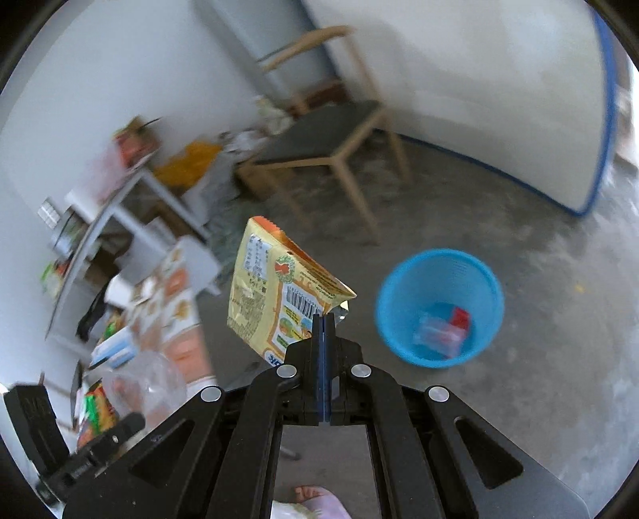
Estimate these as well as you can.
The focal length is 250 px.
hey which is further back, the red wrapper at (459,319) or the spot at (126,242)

The spot at (126,242)

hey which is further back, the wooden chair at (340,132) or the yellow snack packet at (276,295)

The wooden chair

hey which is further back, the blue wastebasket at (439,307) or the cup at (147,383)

The blue wastebasket

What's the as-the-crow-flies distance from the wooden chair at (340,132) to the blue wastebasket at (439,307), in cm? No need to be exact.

53cm

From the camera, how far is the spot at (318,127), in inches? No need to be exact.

27in

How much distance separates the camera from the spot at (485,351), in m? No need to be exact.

0.49m

